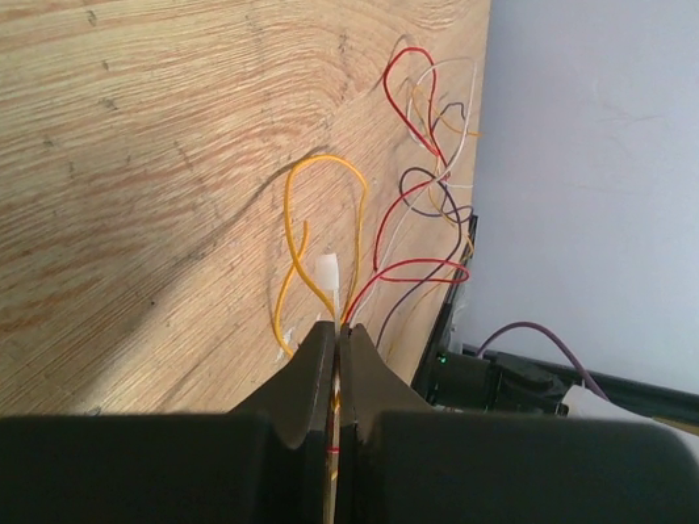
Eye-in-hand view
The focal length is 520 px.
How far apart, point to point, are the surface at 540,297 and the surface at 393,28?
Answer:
Around 67 cm
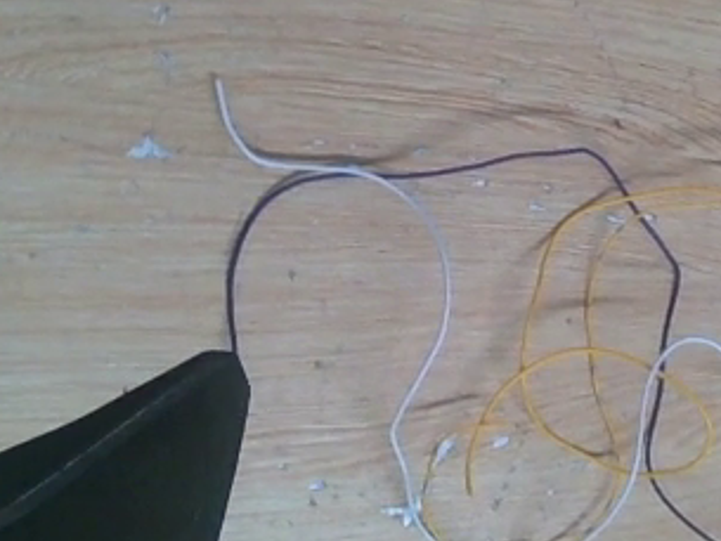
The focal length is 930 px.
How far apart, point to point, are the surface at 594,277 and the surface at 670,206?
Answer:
Around 5 cm
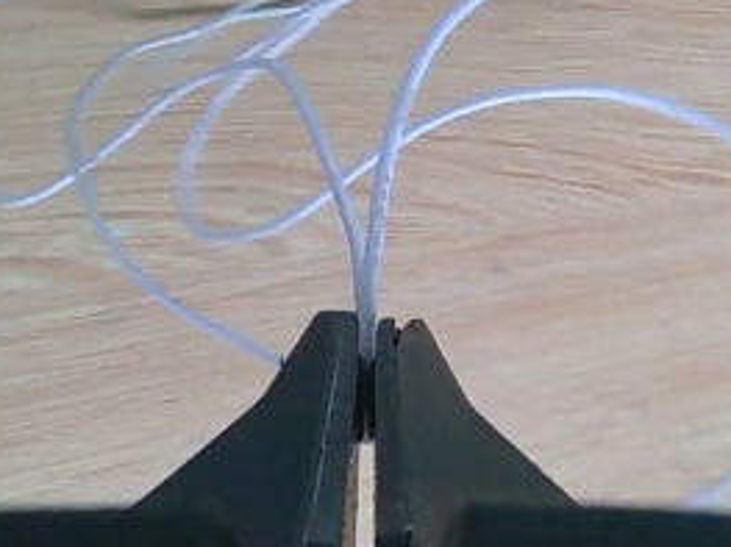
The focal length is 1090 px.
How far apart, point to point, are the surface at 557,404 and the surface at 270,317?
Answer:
Around 10 cm
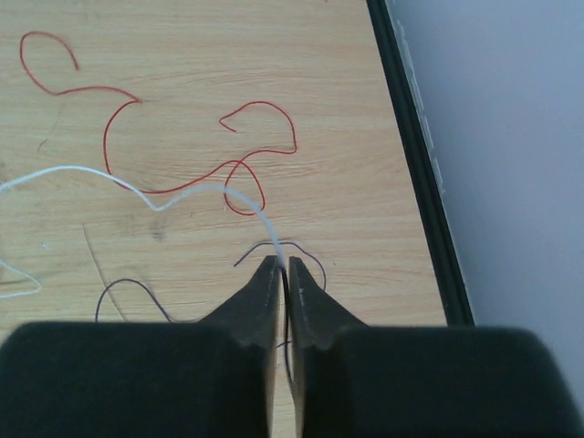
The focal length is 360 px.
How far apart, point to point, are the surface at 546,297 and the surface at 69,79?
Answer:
Around 55 cm
